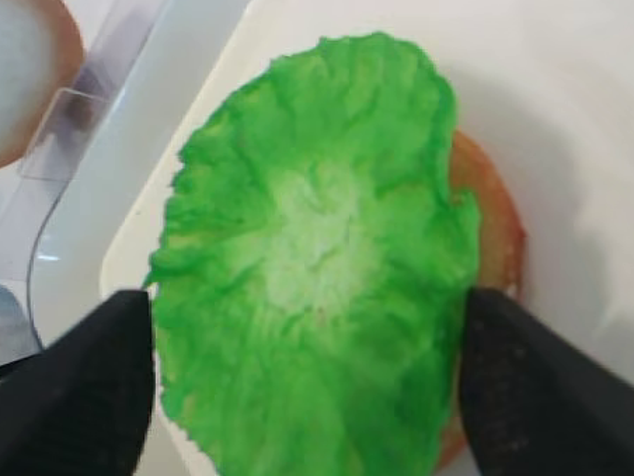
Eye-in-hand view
**which one is more distant the point at (x=14, y=149) or the point at (x=584, y=87)**
point at (x=14, y=149)

**What distance separates the point at (x=584, y=87) from the point at (x=587, y=164) (centimetres)? Digits only.**
1.9

**What's the z-distance of the point at (x=486, y=267) from the camera (centimetres)? Digits only.**
15.5

**depth of the point at (x=392, y=72)
[centimetres] Digits only.**
14.2

**Tell me the distance from the camera to the point at (x=574, y=62). [centimetres] Digits only.**
16.5

